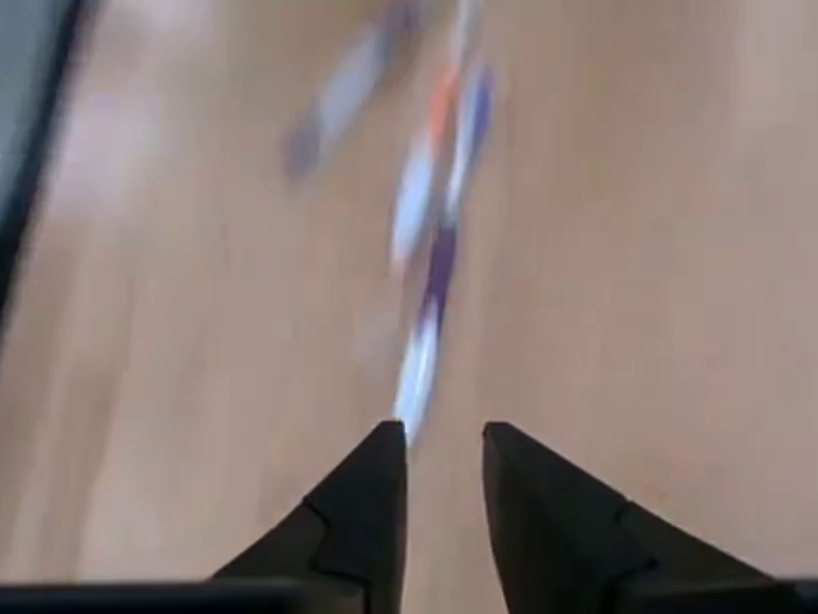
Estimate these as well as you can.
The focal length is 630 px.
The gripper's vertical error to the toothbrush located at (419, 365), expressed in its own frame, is 5 cm down.
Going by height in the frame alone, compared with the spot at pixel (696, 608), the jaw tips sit higher.
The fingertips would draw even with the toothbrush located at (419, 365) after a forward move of 16 cm.
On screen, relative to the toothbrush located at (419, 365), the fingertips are lower.
